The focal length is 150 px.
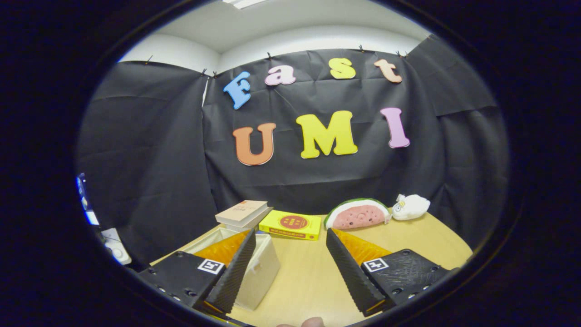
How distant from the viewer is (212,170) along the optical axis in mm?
1022

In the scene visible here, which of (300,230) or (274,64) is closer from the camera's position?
(300,230)

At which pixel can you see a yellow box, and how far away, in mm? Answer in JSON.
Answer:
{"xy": [291, 224], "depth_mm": 572}

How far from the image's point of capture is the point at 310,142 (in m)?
0.882

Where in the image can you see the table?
[422,245]

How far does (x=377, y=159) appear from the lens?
790mm

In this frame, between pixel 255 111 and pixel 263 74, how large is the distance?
0.375 metres

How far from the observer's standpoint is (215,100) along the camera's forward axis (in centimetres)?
98.9

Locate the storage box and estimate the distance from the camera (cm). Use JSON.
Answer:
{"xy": [261, 272], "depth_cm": 23.9}

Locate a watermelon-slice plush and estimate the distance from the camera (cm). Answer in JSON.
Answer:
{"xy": [357, 215], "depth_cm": 53.0}

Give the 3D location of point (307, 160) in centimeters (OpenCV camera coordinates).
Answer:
(7.8, -3.6, 89.3)

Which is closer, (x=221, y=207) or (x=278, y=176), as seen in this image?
(x=278, y=176)

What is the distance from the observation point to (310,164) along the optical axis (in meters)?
0.890

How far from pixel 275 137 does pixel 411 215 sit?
91.9 centimetres

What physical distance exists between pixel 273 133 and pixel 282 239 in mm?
715

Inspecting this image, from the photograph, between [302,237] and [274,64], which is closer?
[302,237]

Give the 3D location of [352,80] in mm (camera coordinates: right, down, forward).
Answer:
(390, -659, 768)

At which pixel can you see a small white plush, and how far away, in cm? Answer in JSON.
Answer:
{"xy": [410, 207], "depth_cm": 46.0}

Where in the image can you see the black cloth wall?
(150,159)

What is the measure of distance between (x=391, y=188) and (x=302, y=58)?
124.4 cm

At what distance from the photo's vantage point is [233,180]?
100.5 cm

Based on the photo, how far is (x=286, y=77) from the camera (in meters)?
0.863

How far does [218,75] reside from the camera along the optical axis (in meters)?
0.990
